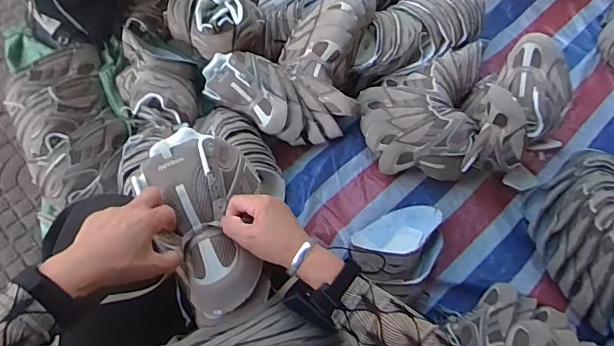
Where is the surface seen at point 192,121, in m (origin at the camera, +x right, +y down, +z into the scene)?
(-0.268, -0.121, 1.007)

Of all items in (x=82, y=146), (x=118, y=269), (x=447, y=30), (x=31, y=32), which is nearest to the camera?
(x=118, y=269)

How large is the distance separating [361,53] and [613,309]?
79.7cm

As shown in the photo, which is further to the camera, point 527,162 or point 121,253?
point 527,162

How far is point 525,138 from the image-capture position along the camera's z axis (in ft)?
2.906

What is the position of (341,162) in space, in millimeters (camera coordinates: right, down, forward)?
(87, -27, 1074)

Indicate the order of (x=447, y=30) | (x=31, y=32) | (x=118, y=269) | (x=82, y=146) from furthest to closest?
(x=31, y=32), (x=447, y=30), (x=82, y=146), (x=118, y=269)

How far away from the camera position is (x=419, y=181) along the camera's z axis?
41.19 inches

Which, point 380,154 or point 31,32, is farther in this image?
point 31,32

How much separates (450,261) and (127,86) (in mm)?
869

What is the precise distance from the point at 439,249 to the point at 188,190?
599 millimetres

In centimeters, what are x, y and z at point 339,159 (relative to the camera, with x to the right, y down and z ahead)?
(8.1, -3.5, 107.3)

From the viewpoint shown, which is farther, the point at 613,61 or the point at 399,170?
the point at 613,61

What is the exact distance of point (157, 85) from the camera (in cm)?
95.3

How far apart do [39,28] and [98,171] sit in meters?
0.539

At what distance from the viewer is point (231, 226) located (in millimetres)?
485

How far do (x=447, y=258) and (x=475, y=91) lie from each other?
42.3cm

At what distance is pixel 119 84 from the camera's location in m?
1.071

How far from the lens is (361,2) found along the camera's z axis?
3.334 ft

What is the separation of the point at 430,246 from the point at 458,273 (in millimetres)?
89

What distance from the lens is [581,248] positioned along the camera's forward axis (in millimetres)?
867

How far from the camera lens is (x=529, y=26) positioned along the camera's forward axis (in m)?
1.320

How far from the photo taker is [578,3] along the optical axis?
55.85 inches
